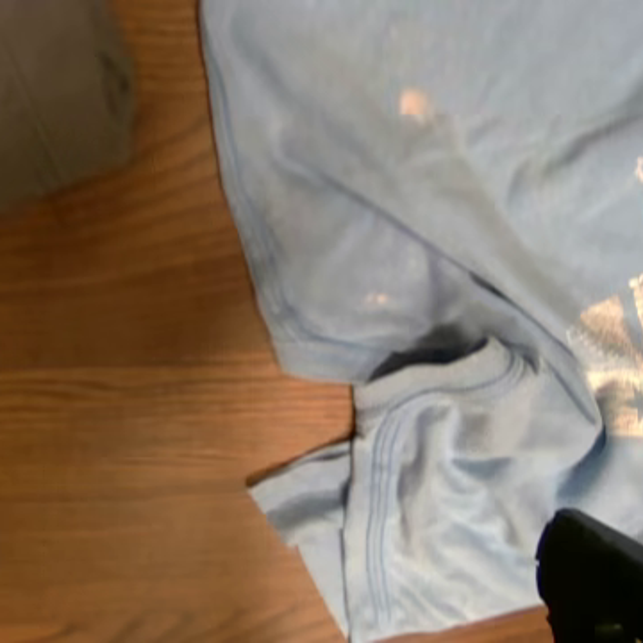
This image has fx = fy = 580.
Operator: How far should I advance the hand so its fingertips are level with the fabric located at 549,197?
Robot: The fabric located at 549,197: 200mm.
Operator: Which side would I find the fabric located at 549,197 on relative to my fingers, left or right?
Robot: That's right.
